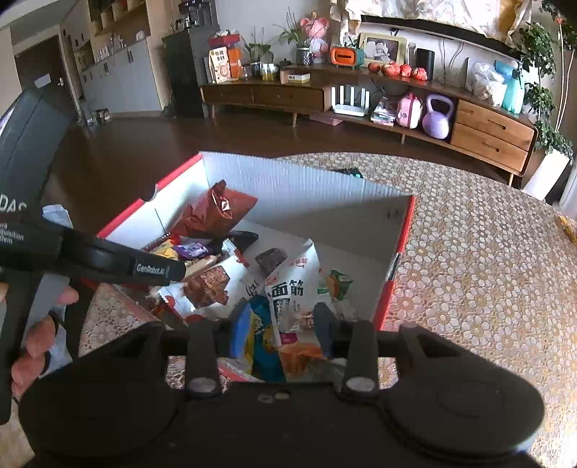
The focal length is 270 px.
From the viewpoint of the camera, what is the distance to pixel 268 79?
175.5 cm

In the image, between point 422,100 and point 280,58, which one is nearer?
point 422,100

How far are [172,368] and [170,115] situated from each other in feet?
9.53

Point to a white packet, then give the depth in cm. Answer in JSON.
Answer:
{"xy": [292, 288], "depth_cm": 22.4}

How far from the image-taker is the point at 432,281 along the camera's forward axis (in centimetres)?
29.8

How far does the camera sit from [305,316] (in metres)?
0.20

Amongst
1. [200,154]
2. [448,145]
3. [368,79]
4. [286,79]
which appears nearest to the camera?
[200,154]

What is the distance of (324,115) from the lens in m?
1.68

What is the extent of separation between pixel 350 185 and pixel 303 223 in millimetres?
90

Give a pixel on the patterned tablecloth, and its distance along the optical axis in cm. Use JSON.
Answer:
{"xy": [487, 269], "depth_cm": 29.7}

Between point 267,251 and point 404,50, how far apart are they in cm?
181.6

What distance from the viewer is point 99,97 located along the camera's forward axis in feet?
9.90

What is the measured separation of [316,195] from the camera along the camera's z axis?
1.005 ft

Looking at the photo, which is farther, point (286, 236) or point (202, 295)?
point (286, 236)

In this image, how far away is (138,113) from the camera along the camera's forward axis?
2764 mm

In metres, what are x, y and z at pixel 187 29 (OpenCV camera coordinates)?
(-0.810, -1.837, 1.621)

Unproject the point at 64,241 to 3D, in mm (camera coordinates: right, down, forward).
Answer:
(-108, -2, 100)

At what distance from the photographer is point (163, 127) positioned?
2.30 meters

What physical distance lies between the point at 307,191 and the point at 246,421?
0.931 ft

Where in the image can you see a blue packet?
(267, 324)
